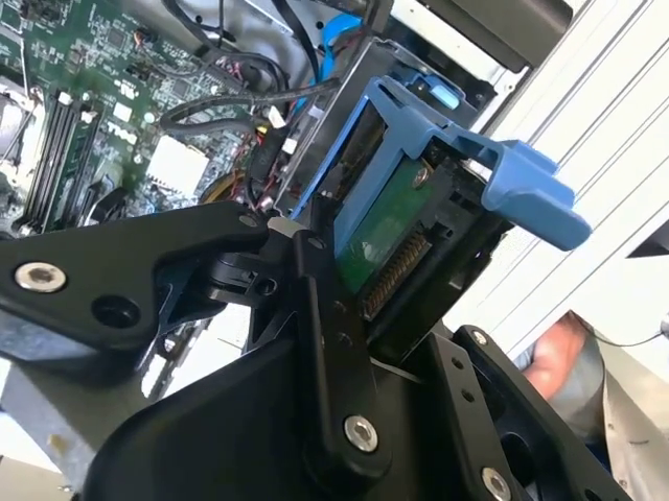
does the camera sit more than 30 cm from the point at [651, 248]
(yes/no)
yes
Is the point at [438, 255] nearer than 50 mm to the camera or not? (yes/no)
no
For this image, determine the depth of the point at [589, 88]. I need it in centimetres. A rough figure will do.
36 cm
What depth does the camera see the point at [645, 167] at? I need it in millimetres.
390 mm
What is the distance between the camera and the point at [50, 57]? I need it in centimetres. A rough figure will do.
34 cm
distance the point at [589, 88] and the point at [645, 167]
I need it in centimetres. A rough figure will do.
10 cm
